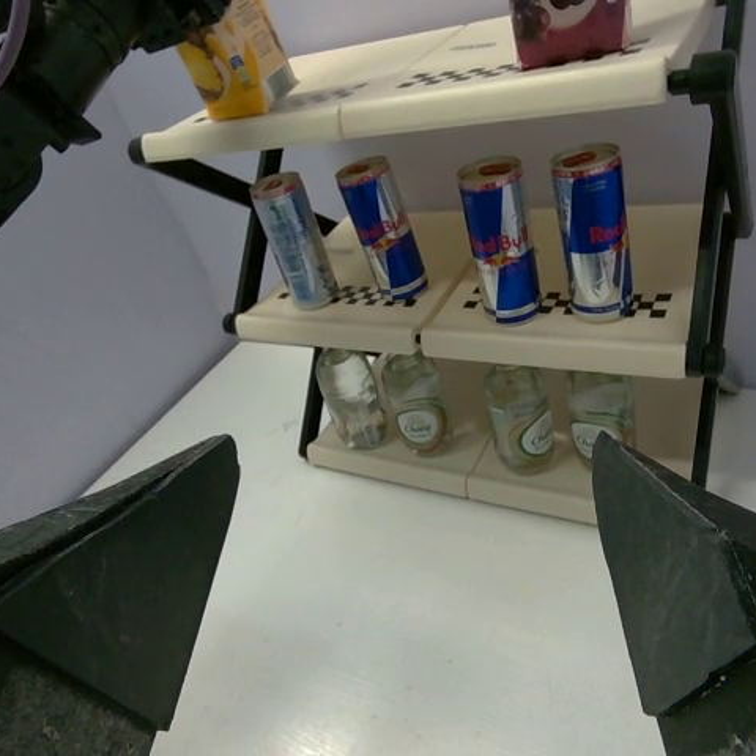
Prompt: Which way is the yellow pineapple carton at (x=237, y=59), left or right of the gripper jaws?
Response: Left, judging by the image.

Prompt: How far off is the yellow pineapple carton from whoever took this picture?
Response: Estimated at 47.2 centimetres.

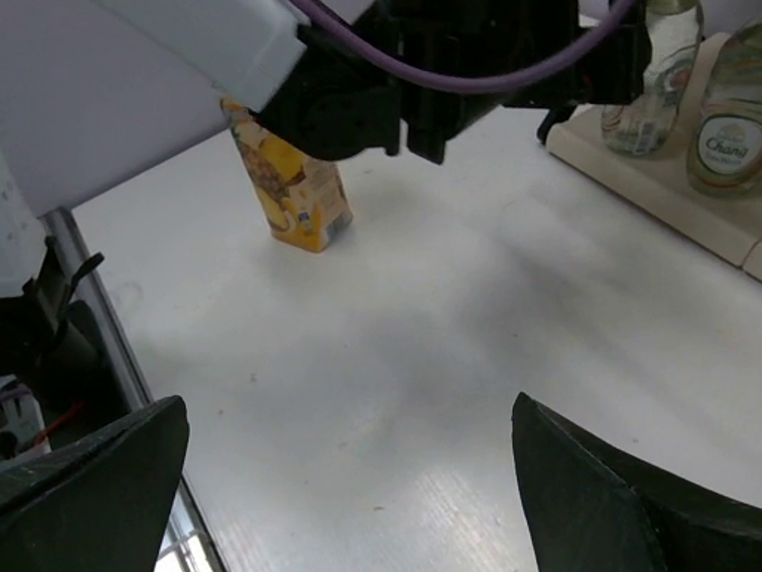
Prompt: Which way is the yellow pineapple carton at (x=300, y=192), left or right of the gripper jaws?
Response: Left, judging by the image.

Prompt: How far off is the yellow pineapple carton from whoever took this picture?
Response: Estimated at 53.1 centimetres.

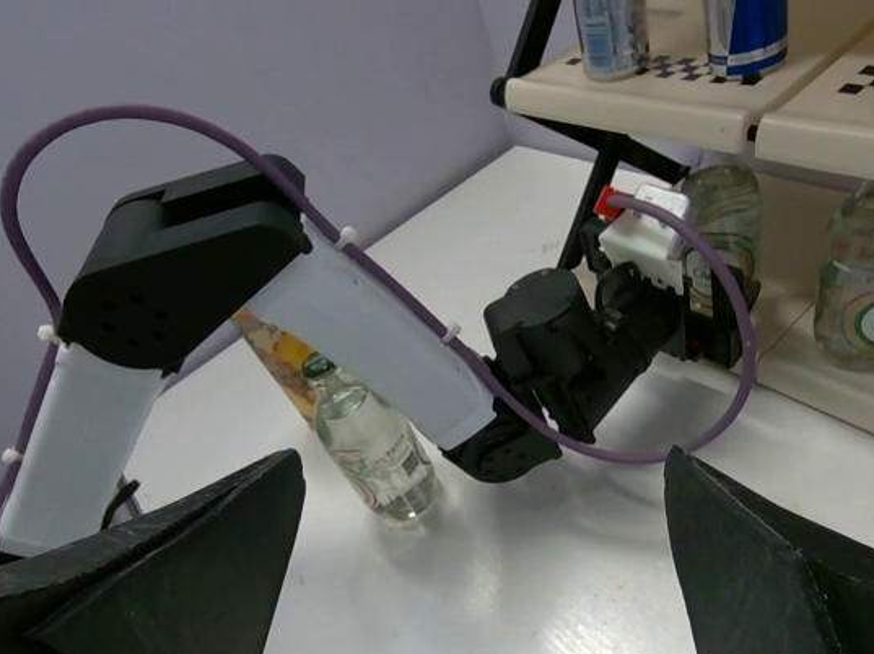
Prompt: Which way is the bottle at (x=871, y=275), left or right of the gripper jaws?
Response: Right, judging by the image.

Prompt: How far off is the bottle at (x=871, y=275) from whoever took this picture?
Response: Estimated at 42.1 centimetres.

